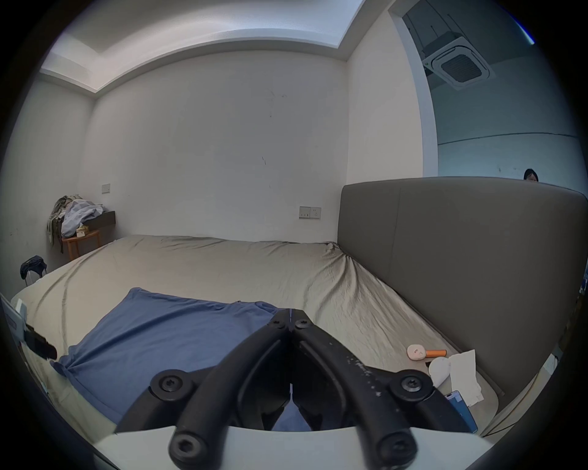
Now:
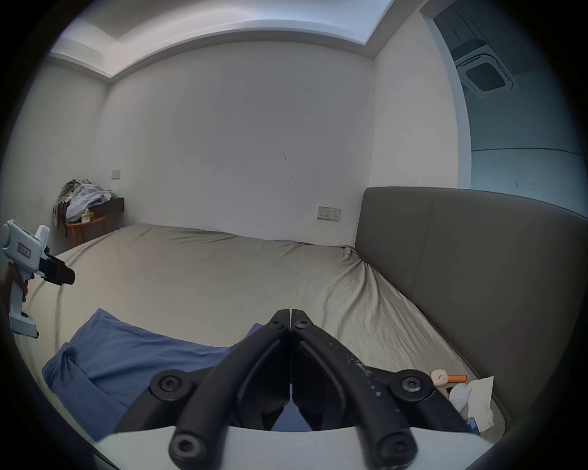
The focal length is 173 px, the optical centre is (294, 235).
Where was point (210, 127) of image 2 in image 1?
[194, 139]
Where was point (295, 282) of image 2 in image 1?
[278, 276]
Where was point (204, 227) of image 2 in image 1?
[194, 234]
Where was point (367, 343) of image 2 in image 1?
[343, 324]
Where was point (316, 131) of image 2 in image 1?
[293, 136]
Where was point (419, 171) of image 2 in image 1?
[389, 164]
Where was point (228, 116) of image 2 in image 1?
[210, 127]
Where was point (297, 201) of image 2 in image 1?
[279, 203]
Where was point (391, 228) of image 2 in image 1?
[366, 220]
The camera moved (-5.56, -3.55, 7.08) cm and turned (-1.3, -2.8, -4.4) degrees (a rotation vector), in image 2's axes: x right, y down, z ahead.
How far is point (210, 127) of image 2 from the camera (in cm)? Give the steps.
In image 1: (194, 139)
Lens distortion: too large to triangulate
Estimated depth ≈ 109.3 cm
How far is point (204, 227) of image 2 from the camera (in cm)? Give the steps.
In image 1: (194, 234)
Lens distortion: too large to triangulate
Estimated depth ≈ 128.1 cm
